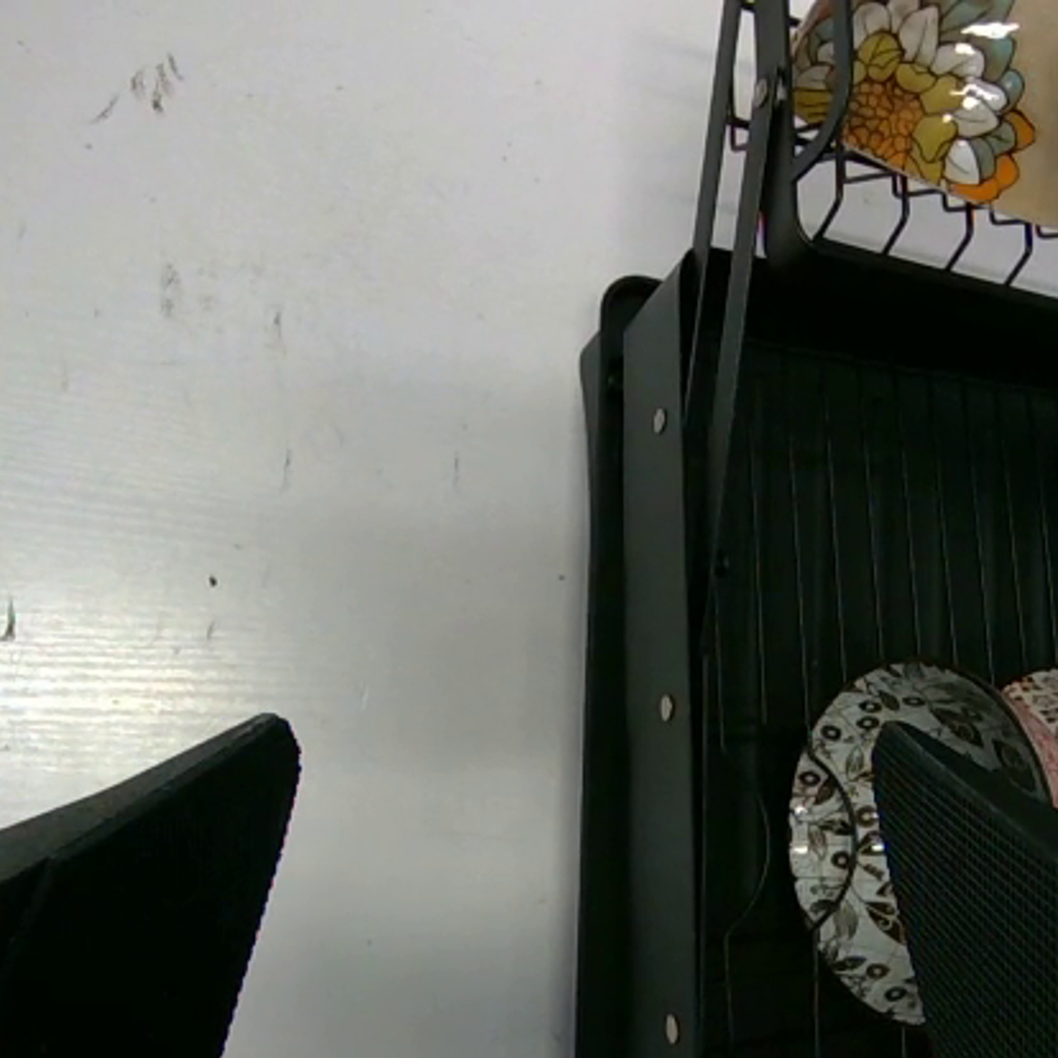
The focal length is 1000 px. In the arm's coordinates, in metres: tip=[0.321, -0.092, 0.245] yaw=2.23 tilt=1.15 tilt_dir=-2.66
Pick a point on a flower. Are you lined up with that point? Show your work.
Flower: at (934, 113)
Going straight down, the gripper lands at: (363, 804)
Gap right in the picture ≈ 0.110 m
Gap up in the picture ≈ 0.178 m
Picture right, in the arm's axes = (cos(yaw), sin(yaw)) = (cos(2.23), sin(2.23)) = (-0.612, 0.790)
Picture up, in the arm's axes = (-sin(yaw), cos(yaw)) = (-0.790, -0.612)
Move = gap right × picture right + gap up × picture up = 0.110 × (-0.612, 0.790) + 0.178 × (-0.790, -0.612) = (-0.208, -0.022) m
Goal = tip + move = (0.321, -0.092) + (-0.208, -0.022) = (0.113, -0.114) m
Length of the move = √((-0.208)² + (-0.022)²) = 0.209 m
Lined up (within 0.02 m)? 0.209 ≥ 0.02, so no
